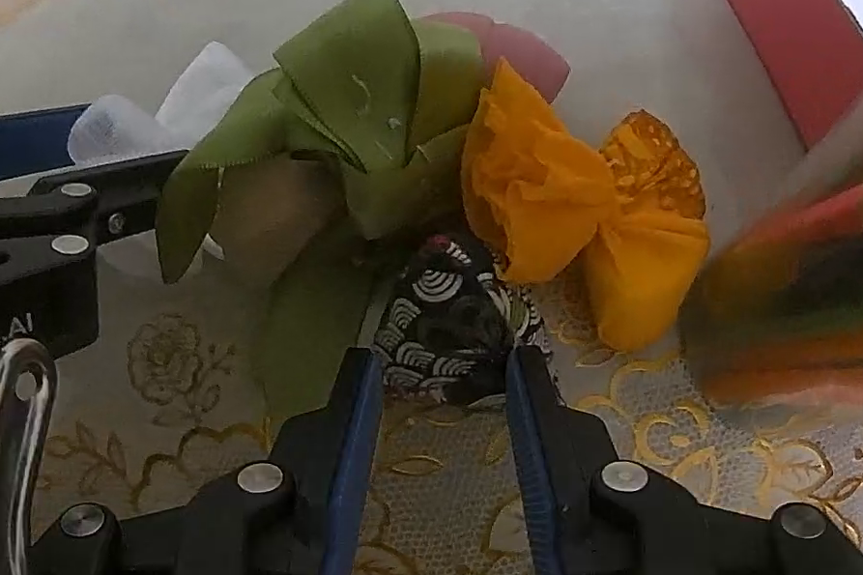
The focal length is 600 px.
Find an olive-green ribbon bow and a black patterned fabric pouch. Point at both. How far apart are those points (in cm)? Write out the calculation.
Olive-green ribbon bow: at (341, 134), depth ≈ 11.0 cm
Black patterned fabric pouch: at (451, 312), depth ≈ 11.7 cm
Difference in the image plane ≈ 4.0 cm
Depth difference = 11.7 - 11.0 = 0.7 cm
Distance = √(difference in the image plane² + depth difference²) = √(4.0² + 0.7²) = 4.1 cm
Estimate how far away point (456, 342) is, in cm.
11.5
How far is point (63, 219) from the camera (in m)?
0.10
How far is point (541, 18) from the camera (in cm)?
19.2
